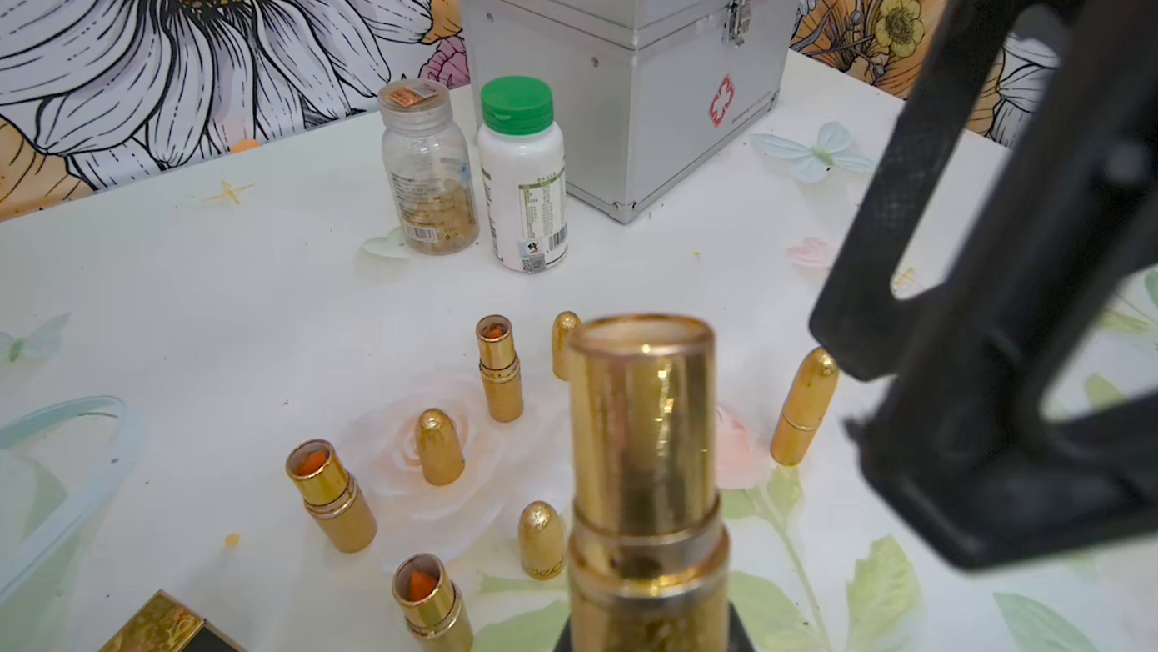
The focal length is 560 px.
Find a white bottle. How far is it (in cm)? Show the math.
Position in the image: (521, 137)
Edge pixels: (483, 179), (563, 168)
Span in pixels = sqrt((563 - 483)**2 + (179 - 168)**2) = 81 px
Actual span ~ 4.7 cm
Depth = focal length * actual span / span in pixels = 560 * 4.7 / 81 = 32.5 cm
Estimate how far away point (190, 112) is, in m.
0.450
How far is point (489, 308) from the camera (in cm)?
35.7
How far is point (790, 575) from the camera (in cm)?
25.9
